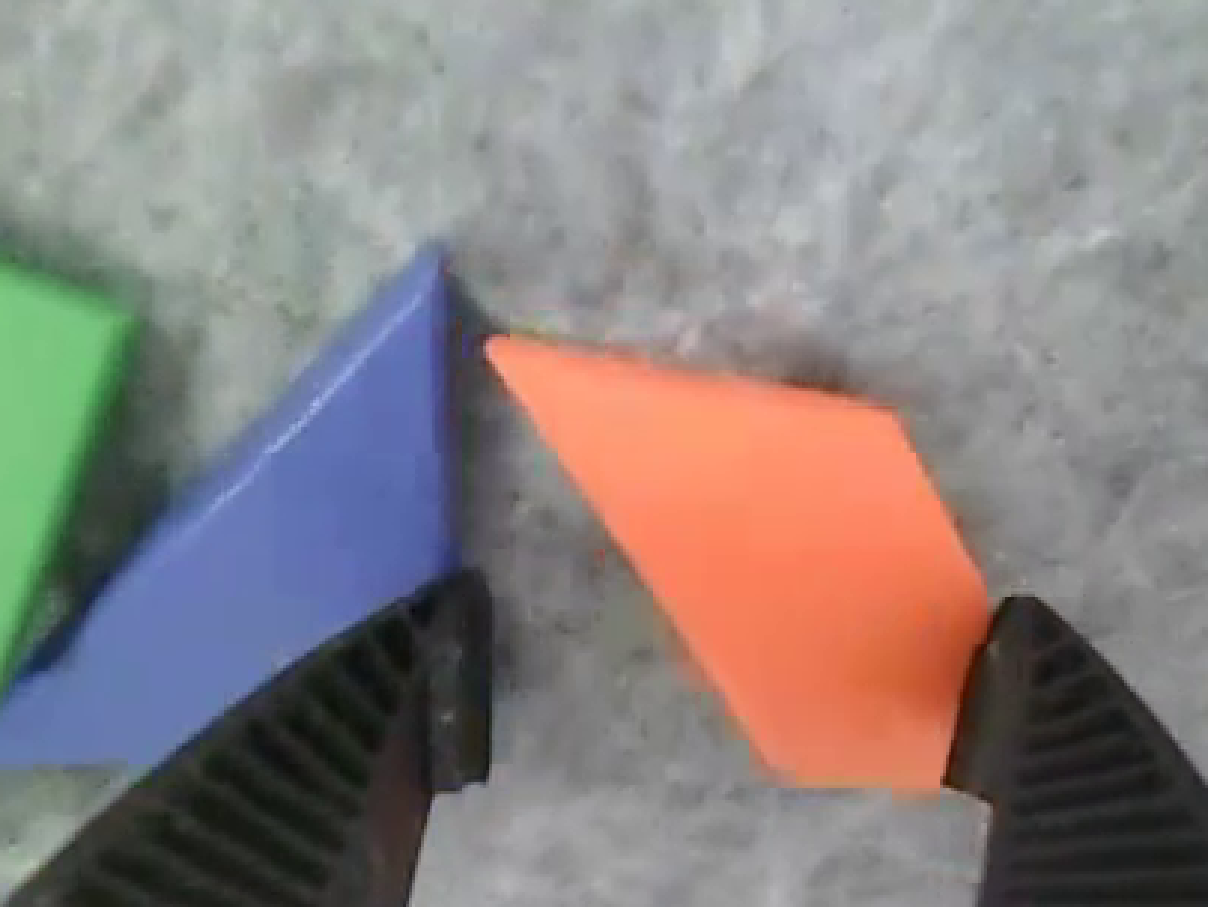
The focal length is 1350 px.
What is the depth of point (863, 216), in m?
0.114
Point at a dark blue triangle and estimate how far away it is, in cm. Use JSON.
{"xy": [323, 517], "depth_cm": 12.3}
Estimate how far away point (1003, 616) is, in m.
0.120
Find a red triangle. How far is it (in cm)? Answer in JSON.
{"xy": [779, 517], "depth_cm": 11.7}
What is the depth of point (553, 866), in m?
0.144
